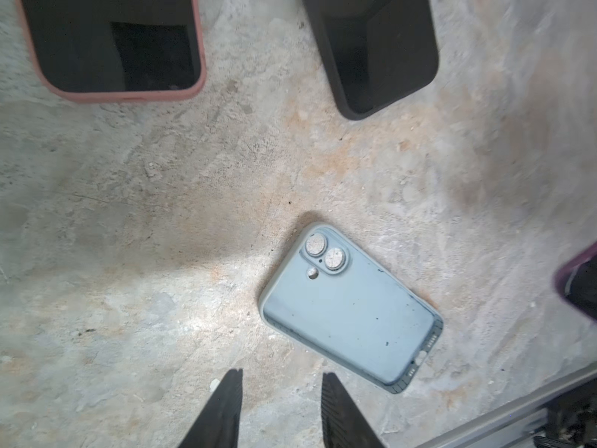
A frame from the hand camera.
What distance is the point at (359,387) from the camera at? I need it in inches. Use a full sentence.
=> Measured from the camera, the point at (359,387) is 8.1 in away.
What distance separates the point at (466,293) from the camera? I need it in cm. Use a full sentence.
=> The camera is separated from the point at (466,293) by 22.7 cm.
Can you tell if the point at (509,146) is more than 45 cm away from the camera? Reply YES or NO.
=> NO
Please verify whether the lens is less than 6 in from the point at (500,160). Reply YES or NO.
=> NO
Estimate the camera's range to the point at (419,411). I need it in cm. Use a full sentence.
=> The point at (419,411) appears at a camera distance of 23.1 cm.
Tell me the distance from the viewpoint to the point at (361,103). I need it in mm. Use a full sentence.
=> The point at (361,103) has a depth from the camera of 161 mm.
